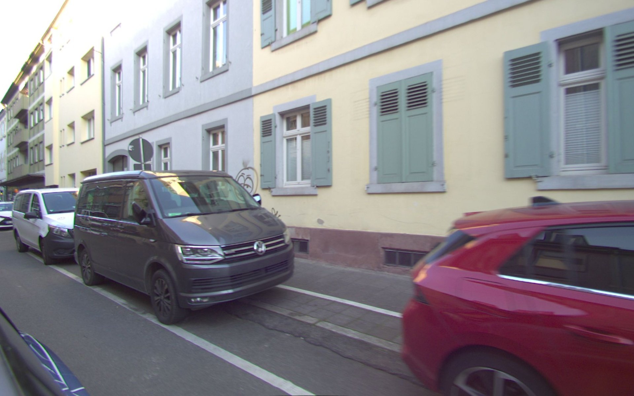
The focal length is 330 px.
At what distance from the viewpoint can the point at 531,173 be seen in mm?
4518

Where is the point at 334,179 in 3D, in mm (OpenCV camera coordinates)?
(456, -342, 6785)

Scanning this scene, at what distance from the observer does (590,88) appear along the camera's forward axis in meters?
4.40

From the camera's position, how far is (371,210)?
6199 mm

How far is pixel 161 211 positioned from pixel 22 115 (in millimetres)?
36727

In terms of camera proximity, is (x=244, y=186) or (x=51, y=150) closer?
(x=244, y=186)

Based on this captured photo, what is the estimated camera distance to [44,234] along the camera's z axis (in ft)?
25.6

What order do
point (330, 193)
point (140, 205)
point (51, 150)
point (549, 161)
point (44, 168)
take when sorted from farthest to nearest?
point (44, 168) → point (51, 150) → point (330, 193) → point (549, 161) → point (140, 205)

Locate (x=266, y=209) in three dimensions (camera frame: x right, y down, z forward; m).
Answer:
(-0.71, 0.19, 5.13)

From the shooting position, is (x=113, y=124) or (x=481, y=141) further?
(x=113, y=124)

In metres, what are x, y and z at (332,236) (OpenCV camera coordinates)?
(0.42, 0.80, 6.78)

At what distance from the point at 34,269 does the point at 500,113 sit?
31.8 ft

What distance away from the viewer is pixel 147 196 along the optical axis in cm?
428

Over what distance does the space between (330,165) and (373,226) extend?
5.05ft

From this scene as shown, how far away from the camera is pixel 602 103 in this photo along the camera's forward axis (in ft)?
14.1

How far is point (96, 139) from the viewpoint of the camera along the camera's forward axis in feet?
52.9

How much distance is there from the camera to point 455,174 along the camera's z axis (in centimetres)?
521

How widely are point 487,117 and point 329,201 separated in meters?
3.25

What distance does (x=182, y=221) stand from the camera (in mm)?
4048

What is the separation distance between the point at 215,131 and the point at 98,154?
936 cm

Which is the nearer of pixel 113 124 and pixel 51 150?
pixel 113 124

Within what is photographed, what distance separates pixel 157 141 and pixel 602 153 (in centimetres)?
1239

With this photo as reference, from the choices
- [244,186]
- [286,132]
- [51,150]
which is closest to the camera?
[244,186]
